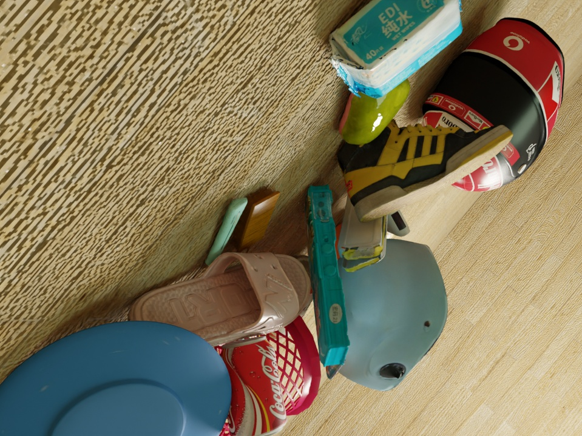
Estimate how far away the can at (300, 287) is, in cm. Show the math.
Opposite edges: (276, 254), (300, 319)
Actual size parallel to the image plane ≈ 11.7 cm
Size in pixels = √((300 - 276)² + (319 - 254)²) = 69 px
Focal length ≈ 560 px
Depth = focal length × actual size / size in pixels = 560 × 11.7 / 69 = 95.0 cm
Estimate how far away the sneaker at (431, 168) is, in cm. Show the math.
Opposite edges: (347, 196), (509, 129)
Actual size parallel to the image plane ≈ 24.0 cm
Size in pixels = √((509 - 347)² + (196 - 129)²) = 175 px
Depth = focal length × actual size / size in pixels = 560 × 24.0 / 175 = 76.8 cm
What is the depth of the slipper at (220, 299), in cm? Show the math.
Opposite edges: (128, 319), (308, 273)
Actual size parallel to the image plane ≈ 20.7 cm
Size in pixels = √((308 - 128)² + (319 - 273)²) = 186 px
Depth = focal length × actual size / size in pixels = 560 × 20.7 / 186 = 62.3 cm
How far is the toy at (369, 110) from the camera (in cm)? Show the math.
Opposite edges: (343, 139), (408, 80)
Actual size parallel to the image plane ≈ 10.6 cm
Size in pixels = √((408 - 343)² + (139 - 80)²) = 88 px
Depth = focal length × actual size / size in pixels = 560 × 10.6 / 88 = 67.5 cm
